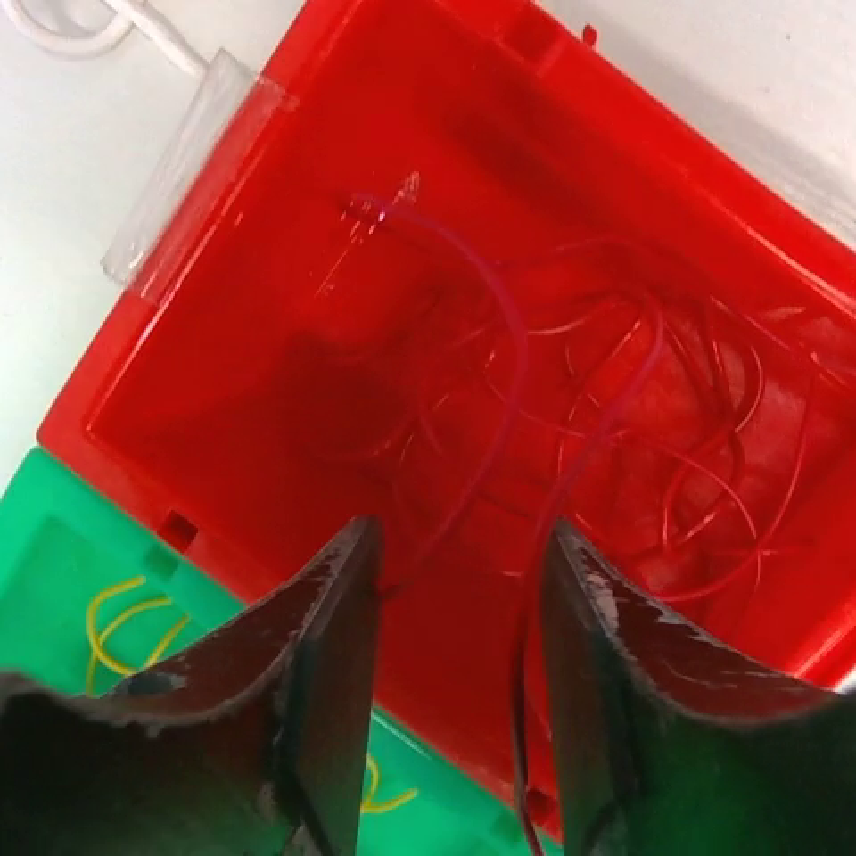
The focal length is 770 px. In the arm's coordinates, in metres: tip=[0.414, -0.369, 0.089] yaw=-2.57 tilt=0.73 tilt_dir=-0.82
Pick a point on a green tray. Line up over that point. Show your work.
Green tray: at (59, 548)
Going straight down, the gripper lands at: (500, 458)
Gap right in the image ~ -0.086 m
Gap up in the image ~ -0.009 m
Image right, in the arm's axes = (cos(yaw), sin(yaw)) = (cos(-2.57), sin(-2.57)) = (-0.841, -0.541)
Image up, in the arm's axes = (-sin(yaw), cos(yaw)) = (0.541, -0.841)
Move = gap right * image right + gap up * image up = -0.086 * (-0.841, -0.541) + (-0.009) * (0.541, -0.841) = (0.067, 0.054) m
New position = tip + move = (0.414, -0.369) + (0.067, 0.054) = (0.481, -0.315) m
Length of the move = sqrt(0.067**2 + 0.054**2) = 0.086 m
Lined up before moving (within 0.02 m)? 0.086 >= 0.02, so no
